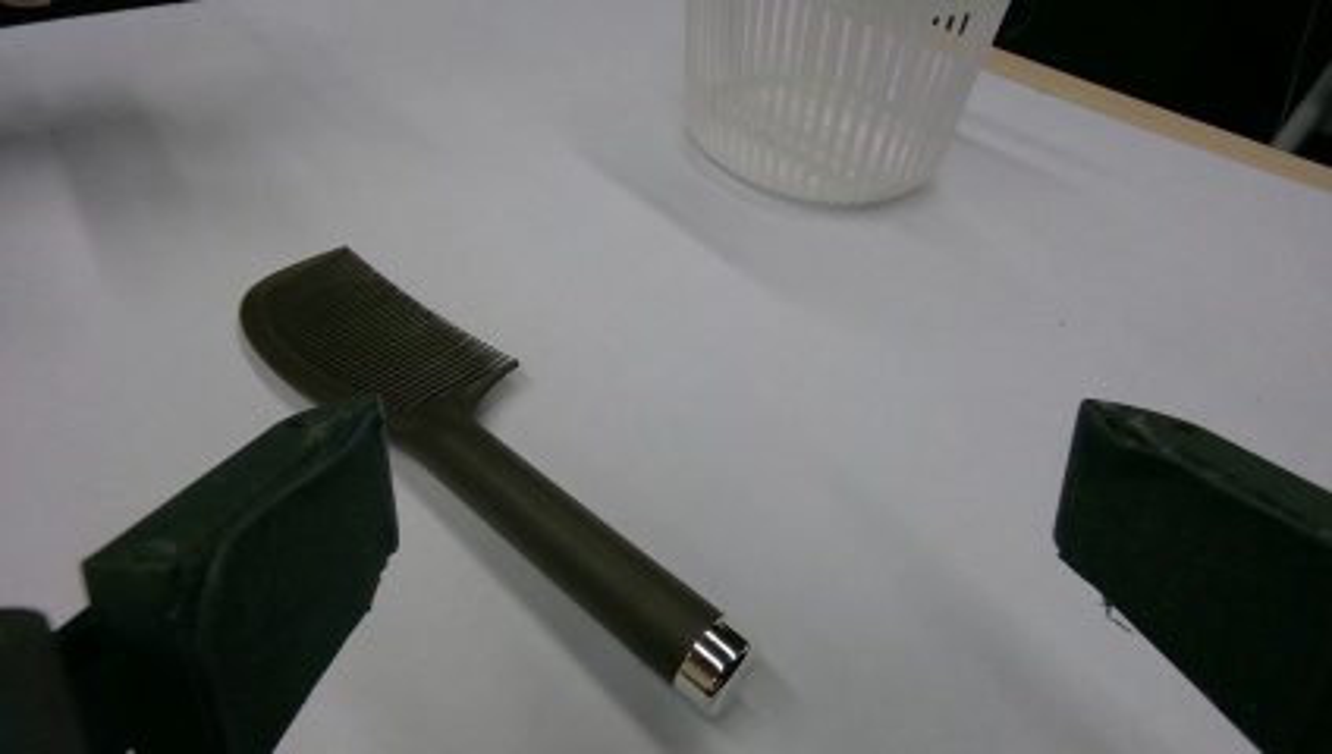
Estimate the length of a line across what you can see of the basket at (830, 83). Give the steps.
True size ≈ 11.6 cm
Edge pixels: (689, 102), (962, 102)
Size in the image = 962 - 689 = 273 px
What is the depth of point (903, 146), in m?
0.273
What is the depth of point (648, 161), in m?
0.324
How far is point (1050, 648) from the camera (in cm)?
16.2
